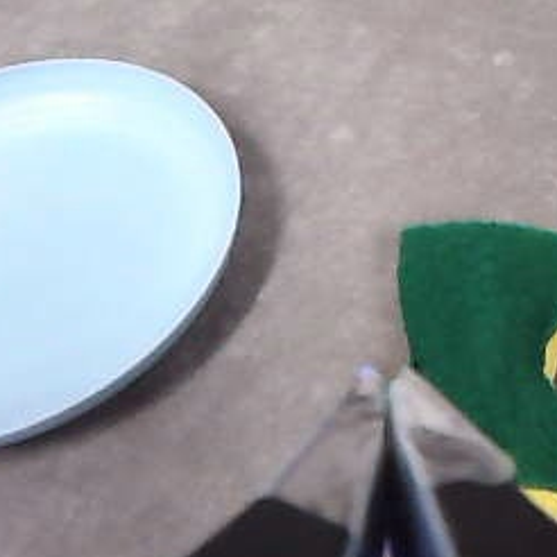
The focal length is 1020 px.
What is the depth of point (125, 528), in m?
0.354
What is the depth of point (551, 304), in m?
0.354
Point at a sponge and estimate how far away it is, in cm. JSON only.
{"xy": [490, 288], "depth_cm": 35.3}
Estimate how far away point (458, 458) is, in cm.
10.5
